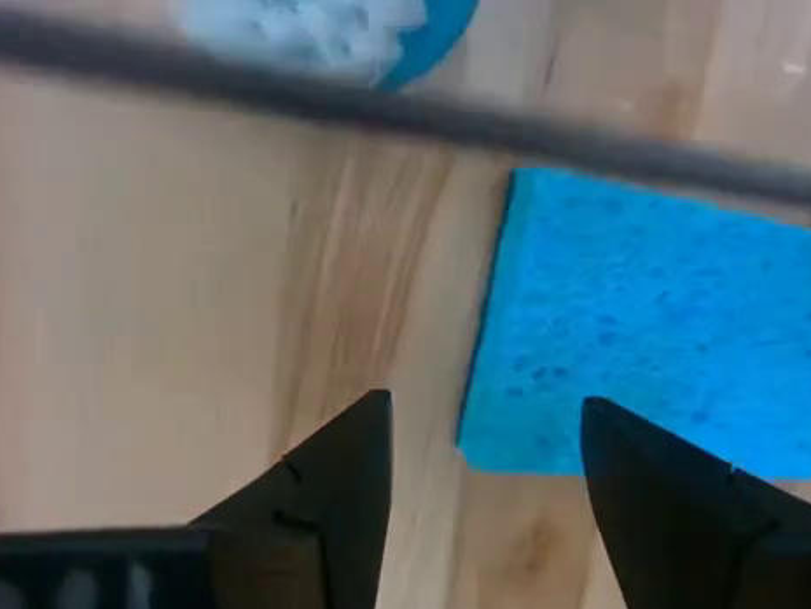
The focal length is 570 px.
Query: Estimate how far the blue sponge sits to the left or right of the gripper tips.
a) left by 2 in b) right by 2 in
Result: b
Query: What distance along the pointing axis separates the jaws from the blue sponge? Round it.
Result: 1 in
